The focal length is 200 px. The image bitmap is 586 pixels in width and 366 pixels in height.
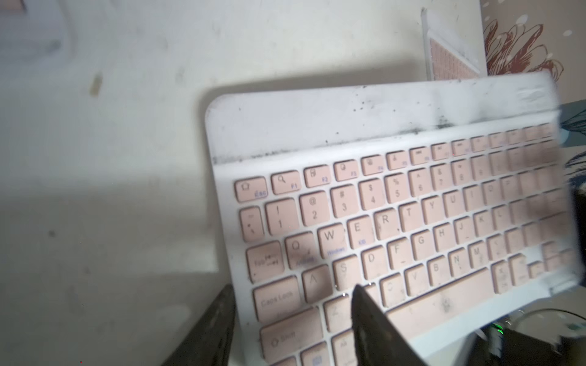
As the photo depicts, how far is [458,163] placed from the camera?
0.427 feet

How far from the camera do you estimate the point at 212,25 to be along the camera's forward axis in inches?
3.81

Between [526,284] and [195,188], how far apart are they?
224 mm

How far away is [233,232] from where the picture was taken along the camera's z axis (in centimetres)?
9.1

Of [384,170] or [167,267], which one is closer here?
[167,267]

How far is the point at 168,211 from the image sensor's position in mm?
83

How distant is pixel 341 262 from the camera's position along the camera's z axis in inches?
4.19

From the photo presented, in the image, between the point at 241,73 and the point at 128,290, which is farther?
the point at 241,73

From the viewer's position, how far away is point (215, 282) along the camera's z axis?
0.09m

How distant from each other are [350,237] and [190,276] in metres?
0.08

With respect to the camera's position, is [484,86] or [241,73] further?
[484,86]

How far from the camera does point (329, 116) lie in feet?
0.35

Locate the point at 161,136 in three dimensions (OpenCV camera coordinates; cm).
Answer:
(-5.2, -1.6, 8.2)

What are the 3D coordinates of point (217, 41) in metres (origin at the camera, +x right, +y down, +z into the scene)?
(-0.035, -0.062, 0.098)

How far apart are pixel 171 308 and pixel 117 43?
9.7 cm

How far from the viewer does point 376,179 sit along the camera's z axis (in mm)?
115

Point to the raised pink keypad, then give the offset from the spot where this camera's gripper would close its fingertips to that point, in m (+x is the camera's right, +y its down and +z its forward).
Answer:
(412, 221), offset (0.071, -0.027, 0.025)

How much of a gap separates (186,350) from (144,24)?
0.11 metres
